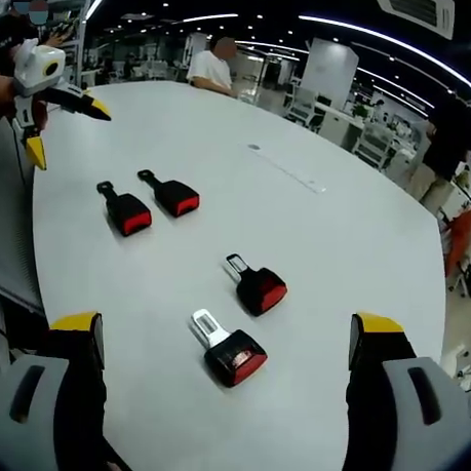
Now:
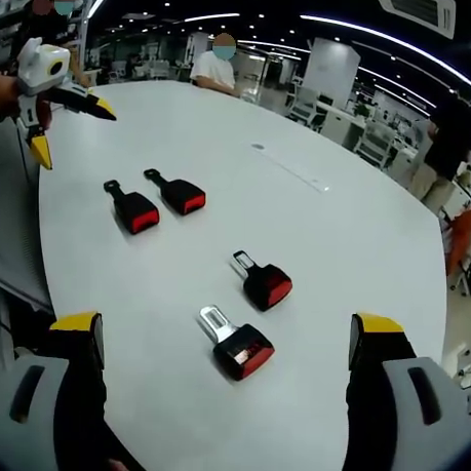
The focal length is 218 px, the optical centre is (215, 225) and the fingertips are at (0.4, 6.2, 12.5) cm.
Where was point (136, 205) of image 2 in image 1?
[129, 207]
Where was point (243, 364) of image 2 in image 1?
[235, 371]
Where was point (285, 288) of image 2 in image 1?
[279, 293]
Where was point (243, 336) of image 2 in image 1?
[235, 341]
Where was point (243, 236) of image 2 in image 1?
[237, 237]
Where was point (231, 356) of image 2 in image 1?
[222, 362]
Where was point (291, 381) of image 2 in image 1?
[285, 387]
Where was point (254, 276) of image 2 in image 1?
[248, 280]
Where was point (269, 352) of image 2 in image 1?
[261, 359]
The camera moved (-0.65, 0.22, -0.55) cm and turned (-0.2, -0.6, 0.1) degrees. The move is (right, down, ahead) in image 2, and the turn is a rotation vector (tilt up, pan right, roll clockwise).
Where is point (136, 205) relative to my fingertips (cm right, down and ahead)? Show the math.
In image 1: (129, 207)
Lens distortion: small
Corrected for the turn = (129, 207) rotated by (0.2, 0.6, -0.1) degrees = (132, 206)
Shift in x = 132 - 136 = -4 px, too small to triangulate
Depth: about 32.0 cm
Right of the camera: about -12.2 cm
Down from the camera: about -3.0 cm
Offset = (right, down, depth) - fingertips = (-12.2, -3.0, 32.0) - (0.4, 6.2, 12.5) = (-12.6, -9.2, 19.5) cm
Is that point where the fingertips would close? no
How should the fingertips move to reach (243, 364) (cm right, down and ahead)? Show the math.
In image 1: (235, 371)
Lens distortion: too large to triangulate
Depth: about 17.6 cm
Right of the camera: about 2.7 cm
Down from the camera: about 13.3 cm
Offset = (right, down, depth) - fingertips = (2.7, 13.3, 17.6) - (0.4, 6.2, 12.5) = (2.3, 7.1, 5.1) cm
Is that point where the fingertips would close? no
